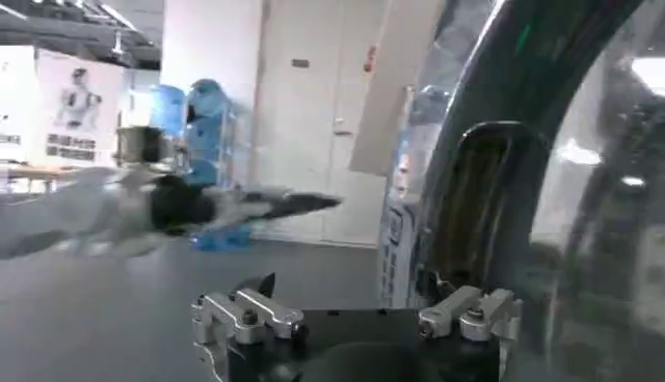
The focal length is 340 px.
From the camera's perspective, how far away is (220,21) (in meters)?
2.512

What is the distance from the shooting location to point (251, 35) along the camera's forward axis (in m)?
2.532

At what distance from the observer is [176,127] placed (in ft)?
7.972

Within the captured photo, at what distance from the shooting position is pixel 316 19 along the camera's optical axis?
8.413 feet

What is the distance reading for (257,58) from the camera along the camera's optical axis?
8.383 feet

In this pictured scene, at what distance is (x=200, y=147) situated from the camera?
2.378 m

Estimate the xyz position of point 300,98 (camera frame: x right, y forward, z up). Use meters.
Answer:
(-0.264, 2.622, 0.758)

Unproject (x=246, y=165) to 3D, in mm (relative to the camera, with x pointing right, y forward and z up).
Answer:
(-684, 2632, 237)

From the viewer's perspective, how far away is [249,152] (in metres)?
2.624

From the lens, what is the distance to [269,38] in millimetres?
2560

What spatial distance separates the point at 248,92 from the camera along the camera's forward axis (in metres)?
2.585
